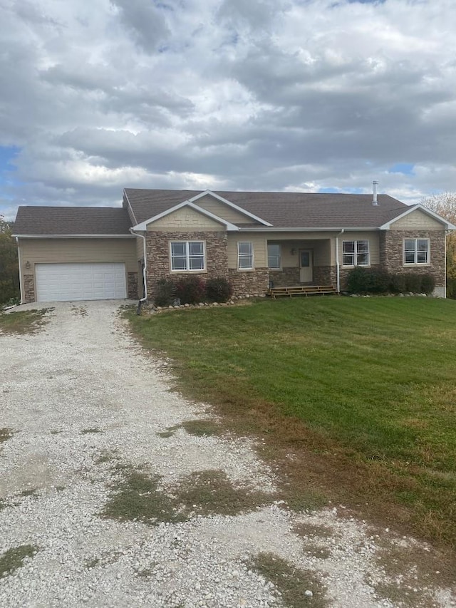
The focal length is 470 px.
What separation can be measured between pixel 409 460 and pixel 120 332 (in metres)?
11.5

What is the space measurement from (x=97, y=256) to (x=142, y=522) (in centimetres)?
2038

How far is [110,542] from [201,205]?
20.1m

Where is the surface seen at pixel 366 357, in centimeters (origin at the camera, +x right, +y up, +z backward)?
(304, -117, -1038)

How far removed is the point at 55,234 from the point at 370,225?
15.6m

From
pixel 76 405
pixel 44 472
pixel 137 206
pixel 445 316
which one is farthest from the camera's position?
pixel 137 206

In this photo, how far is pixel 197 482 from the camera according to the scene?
466 centimetres

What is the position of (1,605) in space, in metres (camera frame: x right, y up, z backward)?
(-1.44, -1.92, -3.01)

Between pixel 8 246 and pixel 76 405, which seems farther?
pixel 8 246

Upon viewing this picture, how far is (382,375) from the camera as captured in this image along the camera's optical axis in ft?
28.6

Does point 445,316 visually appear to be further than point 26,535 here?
Yes

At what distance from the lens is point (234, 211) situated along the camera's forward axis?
22906 mm

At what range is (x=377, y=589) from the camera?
3.14 meters

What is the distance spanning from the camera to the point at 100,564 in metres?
3.41

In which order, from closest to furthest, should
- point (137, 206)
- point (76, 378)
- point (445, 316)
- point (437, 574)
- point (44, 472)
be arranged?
point (437, 574), point (44, 472), point (76, 378), point (445, 316), point (137, 206)

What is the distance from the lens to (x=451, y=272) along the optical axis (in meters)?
36.7

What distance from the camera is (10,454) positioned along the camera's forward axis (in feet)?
18.2

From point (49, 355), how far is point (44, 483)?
774cm

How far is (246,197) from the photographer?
27.3 meters

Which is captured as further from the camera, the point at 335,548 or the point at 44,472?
the point at 44,472

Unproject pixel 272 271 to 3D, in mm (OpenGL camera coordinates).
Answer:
(2385, 1717, -25312)

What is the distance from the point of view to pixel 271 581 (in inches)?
126

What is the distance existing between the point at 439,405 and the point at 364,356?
12.0 feet
